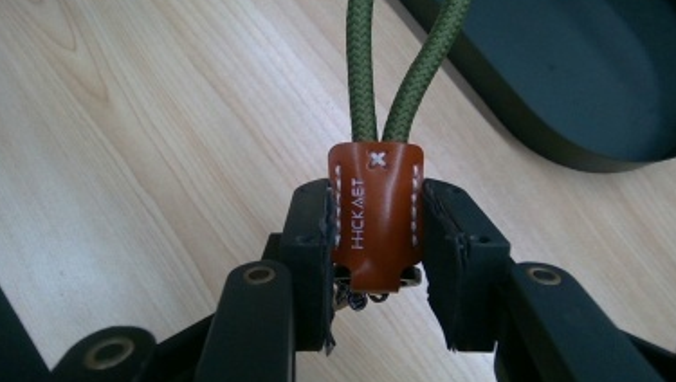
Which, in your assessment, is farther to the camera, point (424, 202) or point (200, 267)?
point (200, 267)

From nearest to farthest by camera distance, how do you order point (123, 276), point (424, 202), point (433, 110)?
point (424, 202)
point (123, 276)
point (433, 110)

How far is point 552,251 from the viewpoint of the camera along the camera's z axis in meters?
0.224

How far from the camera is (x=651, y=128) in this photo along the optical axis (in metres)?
0.237

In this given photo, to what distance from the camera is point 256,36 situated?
0.799 feet

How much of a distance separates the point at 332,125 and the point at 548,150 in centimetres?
12.7

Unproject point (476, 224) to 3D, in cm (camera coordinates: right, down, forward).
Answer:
(2.7, 0.6, 7.5)

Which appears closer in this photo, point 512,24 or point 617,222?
point 617,222

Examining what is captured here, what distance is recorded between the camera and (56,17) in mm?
242

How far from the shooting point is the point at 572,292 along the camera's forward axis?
63 mm

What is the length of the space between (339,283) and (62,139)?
21.9 centimetres

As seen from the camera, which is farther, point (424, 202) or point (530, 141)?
point (530, 141)

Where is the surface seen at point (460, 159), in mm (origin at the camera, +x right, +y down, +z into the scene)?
(73, -19, 232)

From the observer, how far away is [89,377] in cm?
5.1

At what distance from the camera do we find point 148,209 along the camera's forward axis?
0.222 metres

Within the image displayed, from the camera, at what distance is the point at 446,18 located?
0.087 m

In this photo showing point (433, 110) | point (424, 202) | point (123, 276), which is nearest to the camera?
point (424, 202)

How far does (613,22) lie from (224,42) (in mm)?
252

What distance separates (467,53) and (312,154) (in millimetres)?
107

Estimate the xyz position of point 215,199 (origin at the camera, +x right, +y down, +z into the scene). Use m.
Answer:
(-0.070, 0.005, 0.224)

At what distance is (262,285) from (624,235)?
0.242m

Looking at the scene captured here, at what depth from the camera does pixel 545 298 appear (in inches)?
2.43
